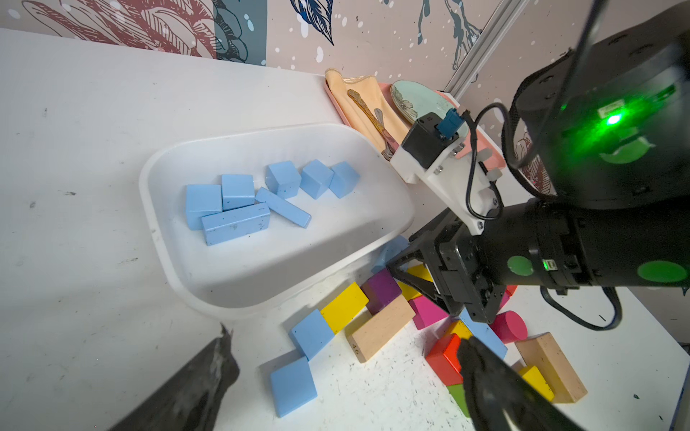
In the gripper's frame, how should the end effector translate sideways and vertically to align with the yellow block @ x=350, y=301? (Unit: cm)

In the gripper frame, pointing the fingers straight at the yellow block @ x=350, y=301 calls for a shift of 0.8cm to the right and 9.8cm down.

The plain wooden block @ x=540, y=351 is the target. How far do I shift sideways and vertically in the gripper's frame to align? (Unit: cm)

It's 22.3cm to the right and 16.9cm down in the gripper's frame.

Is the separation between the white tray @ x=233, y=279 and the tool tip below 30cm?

yes

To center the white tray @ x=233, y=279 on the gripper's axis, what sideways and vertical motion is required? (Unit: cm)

The alignment correction needed for the white tray @ x=233, y=279 in the gripper's own frame is 10.3cm to the left and 6.8cm down.

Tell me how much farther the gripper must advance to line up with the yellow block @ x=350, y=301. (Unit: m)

0.116m.

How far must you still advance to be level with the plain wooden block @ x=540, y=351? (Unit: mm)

114mm more.

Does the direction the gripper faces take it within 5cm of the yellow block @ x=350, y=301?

no

